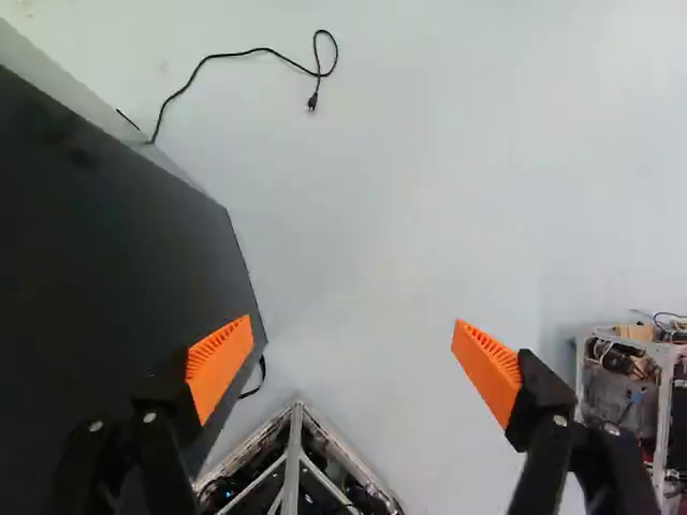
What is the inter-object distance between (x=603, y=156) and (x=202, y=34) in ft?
5.331

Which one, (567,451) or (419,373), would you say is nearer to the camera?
(567,451)

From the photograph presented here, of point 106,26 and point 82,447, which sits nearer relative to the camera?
point 82,447

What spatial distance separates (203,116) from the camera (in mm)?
832

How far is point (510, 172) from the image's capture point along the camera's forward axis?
1.014 meters

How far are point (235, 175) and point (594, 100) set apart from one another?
4.936 ft

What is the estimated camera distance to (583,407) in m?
1.037

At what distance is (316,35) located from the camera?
88.4 centimetres

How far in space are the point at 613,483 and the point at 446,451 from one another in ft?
3.755

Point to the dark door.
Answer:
(96,268)

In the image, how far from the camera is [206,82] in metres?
0.831

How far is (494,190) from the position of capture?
1.006 m

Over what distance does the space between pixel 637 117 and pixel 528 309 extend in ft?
3.392

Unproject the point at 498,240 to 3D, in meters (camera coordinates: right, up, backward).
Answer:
(0.577, 0.108, -1.015)

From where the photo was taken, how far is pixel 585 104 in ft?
3.487

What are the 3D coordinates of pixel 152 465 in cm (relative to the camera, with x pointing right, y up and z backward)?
(-6.9, -6.8, -8.6)

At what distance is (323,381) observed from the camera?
90.4 centimetres

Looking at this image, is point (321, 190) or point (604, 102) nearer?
point (321, 190)
